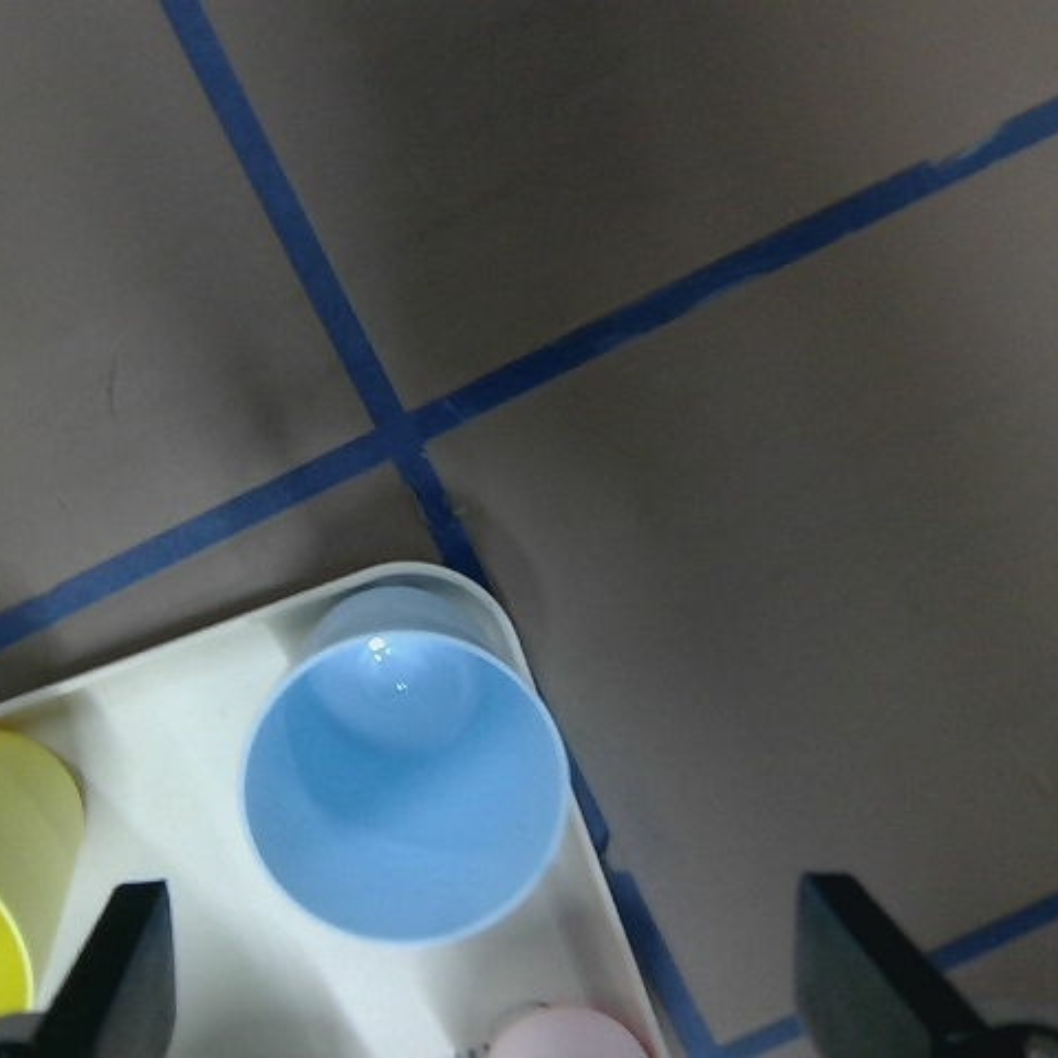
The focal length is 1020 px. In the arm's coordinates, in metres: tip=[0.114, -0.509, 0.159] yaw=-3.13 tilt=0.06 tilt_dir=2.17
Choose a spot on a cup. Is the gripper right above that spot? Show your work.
Cup: pixel (400, 792)
Spot straight below the gripper: (426, 642)
Gap right in the image ≈ -0.009 m
Gap up in the image ≈ -0.042 m
Image right, in the arm's axes = (cos(yaw), sin(yaw)) = (cos(-3.13), sin(-3.13)) = (-1.000, -0.012)
Image up, in the arm's axes = (-sin(yaw), cos(yaw)) = (0.012, -1.000)
Move = gap right × image right + gap up × image up = -0.009 × (-1.000, -0.012) + (-0.042) × (0.012, -1.000) = (0.008, 0.042) m
Goal = tip + move = (0.114, -0.509) + (0.008, 0.042) = (0.122, -0.467) m
Length of the move = √(0.008² + 0.042²) = 0.043 m
Lined up (within 0.02 m)? 0.043 ≥ 0.02, so no
